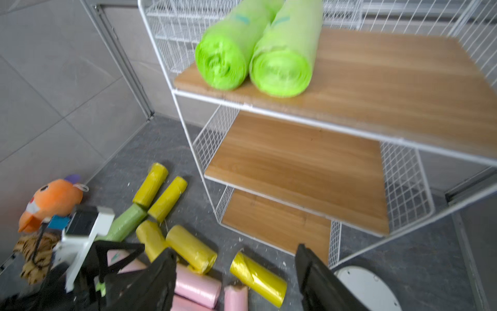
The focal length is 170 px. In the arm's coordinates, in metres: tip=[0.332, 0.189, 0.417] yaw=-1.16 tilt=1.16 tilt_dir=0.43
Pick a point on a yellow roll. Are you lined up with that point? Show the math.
Yellow roll: pixel (256, 276)
Spot straight below the gripper: (249, 299)
Error right in the picture ~ 0.019 m
Error up in the picture ~ 0.035 m
Picture right, in the arm's axes = (cos(yaw), sin(yaw)) = (cos(-1.16), sin(-1.16)) = (0.399, -0.917)
Picture up, in the arm's axes = (-sin(yaw), cos(yaw)) = (0.917, 0.399)
Move = error right * picture right + error up * picture up = 0.019 * (0.399, -0.917) + 0.035 * (0.917, 0.399) = (0.040, -0.003) m
New position = tip + move = (0.332, 0.189) + (0.040, -0.003) = (0.372, 0.186) m
Distance to move = sqrt(0.040**2 + (-0.003)**2) = 0.040 m
Lined up (within 0.02 m)? 0.040 >= 0.02, so no
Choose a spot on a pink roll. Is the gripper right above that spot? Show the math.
Pink roll: pixel (235, 294)
Spot straight below the gripper: (249, 299)
Error right in the picture ~ -0.028 m
Error up in the picture ~ 0.006 m
Picture right, in the arm's axes = (cos(yaw), sin(yaw)) = (cos(-1.16), sin(-1.16)) = (0.399, -0.917)
Picture up, in the arm's axes = (-sin(yaw), cos(yaw)) = (0.917, 0.399)
Move = error right * picture right + error up * picture up = -0.028 * (0.399, -0.917) + 0.006 * (0.917, 0.399) = (-0.006, 0.028) m
New position = tip + move = (0.332, 0.189) + (-0.006, 0.028) = (0.326, 0.217) m
Distance to move = sqrt((-0.006)**2 + 0.028**2) = 0.029 m
Lined up (within 0.02 m)? 0.029 >= 0.02, so no
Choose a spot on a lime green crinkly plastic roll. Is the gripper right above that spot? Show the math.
Lime green crinkly plastic roll: pixel (225, 48)
Spot straight below the gripper: (249, 299)
Error right in the picture ~ -0.011 m
Error up in the picture ~ 0.136 m
Picture right, in the arm's axes = (cos(yaw), sin(yaw)) = (cos(-1.16), sin(-1.16)) = (0.399, -0.917)
Picture up, in the arm's axes = (-sin(yaw), cos(yaw)) = (0.917, 0.399)
Move = error right * picture right + error up * picture up = -0.011 * (0.399, -0.917) + 0.136 * (0.917, 0.399) = (0.120, 0.064) m
New position = tip + move = (0.332, 0.189) + (0.120, 0.064) = (0.452, 0.253) m
Distance to move = sqrt(0.120**2 + 0.064**2) = 0.136 m
Lined up (within 0.02 m)? 0.136 >= 0.02, so no
